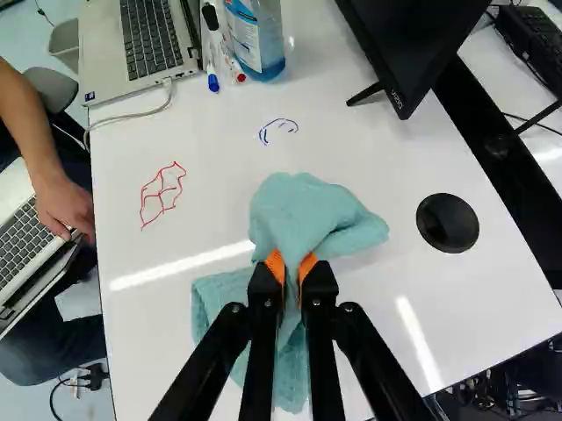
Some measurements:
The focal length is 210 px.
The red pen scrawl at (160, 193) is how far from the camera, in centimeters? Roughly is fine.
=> 33 cm.
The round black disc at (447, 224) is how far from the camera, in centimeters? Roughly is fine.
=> 30 cm.
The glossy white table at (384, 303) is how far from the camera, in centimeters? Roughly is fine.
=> 28 cm.
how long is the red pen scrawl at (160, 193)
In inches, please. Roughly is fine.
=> 4 in.
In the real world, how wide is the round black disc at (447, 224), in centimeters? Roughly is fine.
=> 9 cm.
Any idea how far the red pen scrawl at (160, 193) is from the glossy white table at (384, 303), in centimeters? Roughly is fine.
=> 37 cm.
